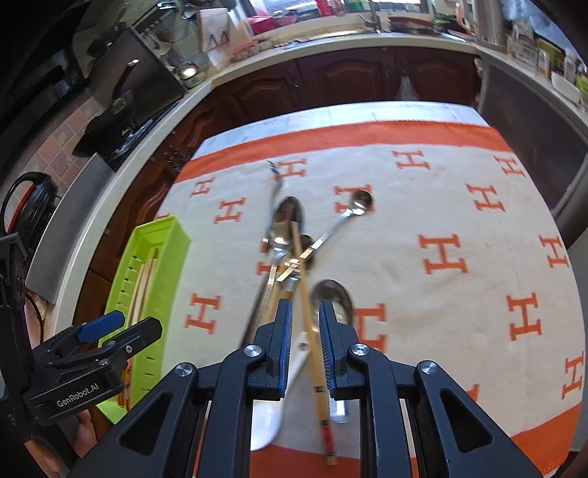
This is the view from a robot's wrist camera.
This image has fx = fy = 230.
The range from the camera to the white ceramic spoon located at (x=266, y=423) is 15.1 cm.
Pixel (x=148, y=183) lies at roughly 47.9 cm from the camera.
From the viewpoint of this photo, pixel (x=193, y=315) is 24.1 cm away.
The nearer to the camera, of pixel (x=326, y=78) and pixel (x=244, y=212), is pixel (x=244, y=212).
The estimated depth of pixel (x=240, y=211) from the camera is 30.6 cm.
